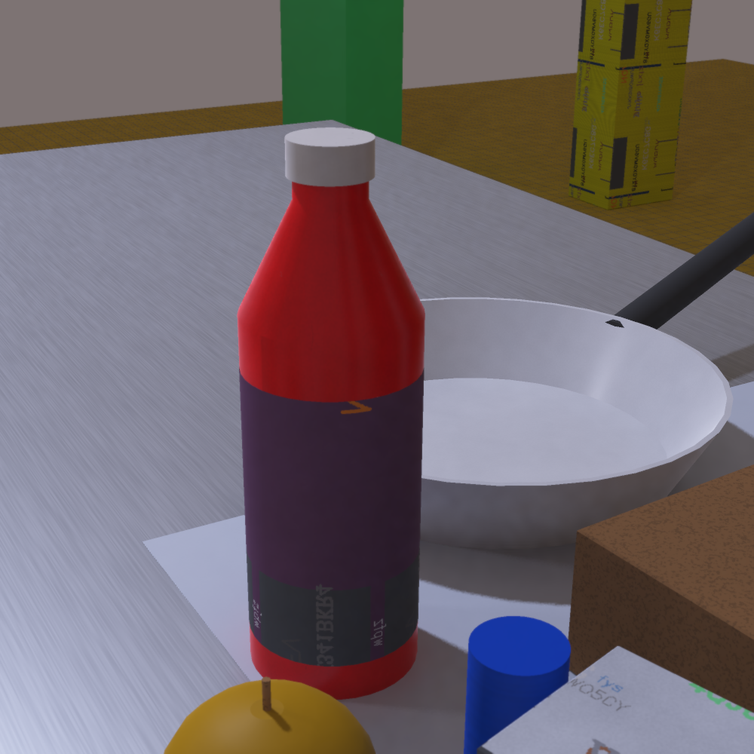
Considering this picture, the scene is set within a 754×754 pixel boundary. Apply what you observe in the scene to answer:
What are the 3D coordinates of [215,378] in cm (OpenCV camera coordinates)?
(-9.7, 0.1, 73.8)

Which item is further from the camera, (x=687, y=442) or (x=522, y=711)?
(x=687, y=442)

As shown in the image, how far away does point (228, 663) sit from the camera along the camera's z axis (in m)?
0.478

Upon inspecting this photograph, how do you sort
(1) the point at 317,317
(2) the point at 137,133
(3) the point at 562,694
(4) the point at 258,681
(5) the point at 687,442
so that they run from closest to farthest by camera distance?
(3) the point at 562,694 → (4) the point at 258,681 → (1) the point at 317,317 → (5) the point at 687,442 → (2) the point at 137,133

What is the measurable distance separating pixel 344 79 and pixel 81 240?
2750 mm

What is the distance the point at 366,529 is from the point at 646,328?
0.314m

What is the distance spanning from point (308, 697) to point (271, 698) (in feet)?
0.037

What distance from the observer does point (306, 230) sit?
0.407 meters

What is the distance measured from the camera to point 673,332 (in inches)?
32.09

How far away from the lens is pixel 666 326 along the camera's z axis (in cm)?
82.4

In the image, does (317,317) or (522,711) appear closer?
(522,711)

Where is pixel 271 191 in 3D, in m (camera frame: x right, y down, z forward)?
(-0.098, -0.172, 1.145)

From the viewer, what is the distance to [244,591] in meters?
0.525

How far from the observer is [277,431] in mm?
421

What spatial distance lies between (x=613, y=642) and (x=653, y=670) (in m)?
0.118

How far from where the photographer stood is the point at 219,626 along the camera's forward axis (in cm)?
50.0

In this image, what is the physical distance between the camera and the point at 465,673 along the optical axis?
0.473m
